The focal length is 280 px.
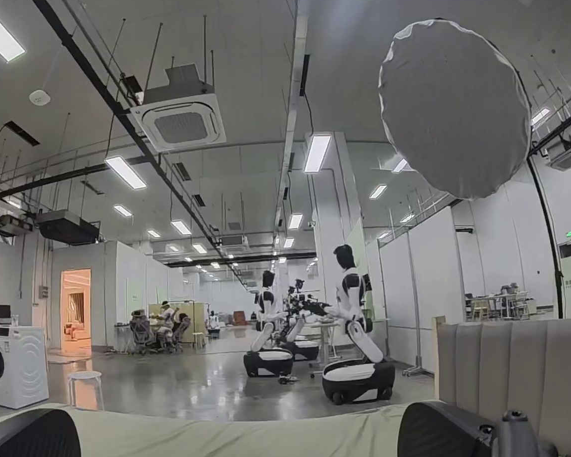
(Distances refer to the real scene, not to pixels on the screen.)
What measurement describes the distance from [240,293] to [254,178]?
3605 millimetres

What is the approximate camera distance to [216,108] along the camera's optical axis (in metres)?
3.226

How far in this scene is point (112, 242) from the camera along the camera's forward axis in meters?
7.017

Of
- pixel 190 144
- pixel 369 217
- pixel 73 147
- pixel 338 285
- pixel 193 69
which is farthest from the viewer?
pixel 369 217

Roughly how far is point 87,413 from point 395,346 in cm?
407.1

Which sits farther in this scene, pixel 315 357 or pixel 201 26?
pixel 315 357

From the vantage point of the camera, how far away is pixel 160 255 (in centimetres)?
881.2

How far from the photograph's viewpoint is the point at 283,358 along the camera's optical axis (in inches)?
149.11

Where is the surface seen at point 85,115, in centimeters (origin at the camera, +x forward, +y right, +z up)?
(494.0, -419.4, 270.6)

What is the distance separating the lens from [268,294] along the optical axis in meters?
4.098

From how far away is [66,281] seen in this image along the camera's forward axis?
660.9 centimetres

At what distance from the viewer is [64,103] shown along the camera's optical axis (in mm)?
4429

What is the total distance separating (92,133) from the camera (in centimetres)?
553.2

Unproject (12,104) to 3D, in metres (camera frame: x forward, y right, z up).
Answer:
(3.766, -5.451, 2.979)

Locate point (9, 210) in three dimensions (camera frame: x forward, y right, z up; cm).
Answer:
(489.9, -684.6, 79.7)

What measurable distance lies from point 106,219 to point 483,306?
13.679 m

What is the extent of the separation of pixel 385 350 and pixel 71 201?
362.04 inches

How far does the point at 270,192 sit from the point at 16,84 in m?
7.861

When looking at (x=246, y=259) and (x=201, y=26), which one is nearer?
(x=201, y=26)

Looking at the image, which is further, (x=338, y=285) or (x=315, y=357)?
(x=315, y=357)

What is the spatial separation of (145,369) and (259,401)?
10.161 feet

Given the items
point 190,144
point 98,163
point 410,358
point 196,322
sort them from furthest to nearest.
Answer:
point 196,322, point 98,163, point 190,144, point 410,358

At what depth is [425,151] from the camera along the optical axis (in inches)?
52.90
